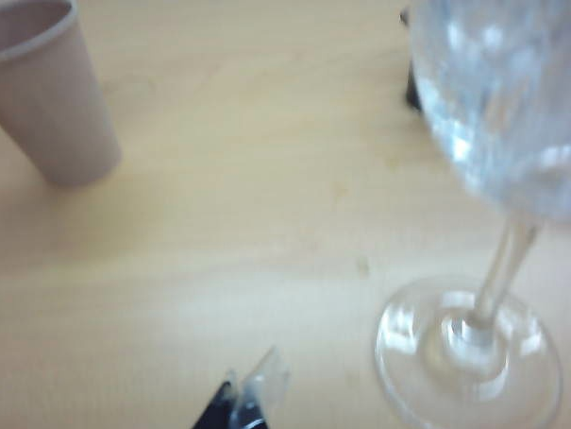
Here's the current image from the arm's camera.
How far must the end effector move forward until its tips are level with the beige paper cup?
(1) 9.2 cm (2) 5.0 cm (3) 2.7 cm (4) 17.1 cm
(4) 17.1 cm
Left/right offset of the beige paper cup with respect to the end effector?
(1) 11.5 cm to the right (2) 11.5 cm to the left
(2) 11.5 cm to the left
